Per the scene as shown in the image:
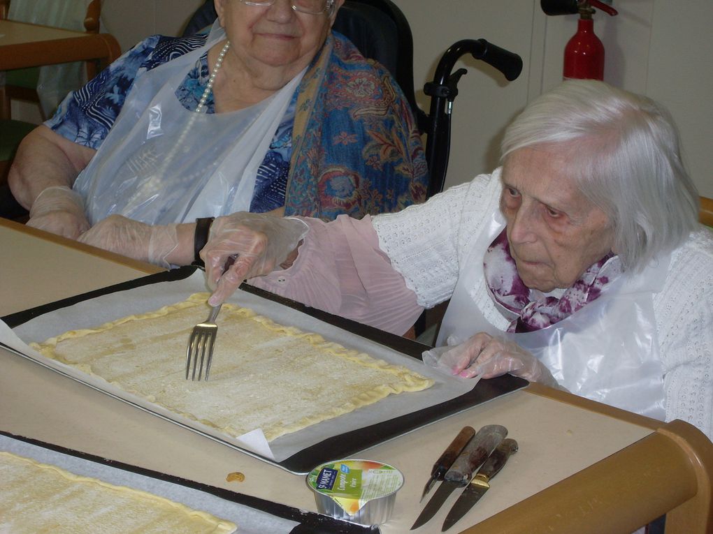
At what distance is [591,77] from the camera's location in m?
2.76

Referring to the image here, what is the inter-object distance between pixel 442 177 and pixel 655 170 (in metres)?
0.99

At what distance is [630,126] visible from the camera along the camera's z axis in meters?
1.17

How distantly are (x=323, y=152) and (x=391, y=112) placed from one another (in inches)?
8.1

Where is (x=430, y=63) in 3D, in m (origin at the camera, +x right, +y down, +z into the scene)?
(0.30, -0.82, 3.39)

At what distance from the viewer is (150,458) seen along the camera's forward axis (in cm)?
83

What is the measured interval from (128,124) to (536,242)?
1231mm

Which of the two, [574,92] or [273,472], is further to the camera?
[574,92]

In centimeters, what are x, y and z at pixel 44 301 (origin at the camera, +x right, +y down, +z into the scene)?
(-46, 5, 122)

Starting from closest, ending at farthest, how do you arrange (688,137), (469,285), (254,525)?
(254,525), (469,285), (688,137)

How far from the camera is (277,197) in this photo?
1917mm

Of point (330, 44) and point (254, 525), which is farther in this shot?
point (330, 44)

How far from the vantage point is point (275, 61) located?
1971 mm

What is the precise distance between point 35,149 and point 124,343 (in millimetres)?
1187

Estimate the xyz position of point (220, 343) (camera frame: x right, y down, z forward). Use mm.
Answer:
(-180, 101, 1107)

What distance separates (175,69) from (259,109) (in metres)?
0.27

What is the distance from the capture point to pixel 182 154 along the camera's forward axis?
79.2 inches

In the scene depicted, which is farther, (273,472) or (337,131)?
(337,131)

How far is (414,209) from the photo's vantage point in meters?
1.55

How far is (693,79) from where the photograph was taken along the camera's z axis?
2.62 metres

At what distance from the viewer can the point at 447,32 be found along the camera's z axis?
3289 mm

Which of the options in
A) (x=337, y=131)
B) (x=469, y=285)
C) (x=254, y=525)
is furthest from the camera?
(x=337, y=131)

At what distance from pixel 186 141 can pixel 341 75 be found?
1.32ft
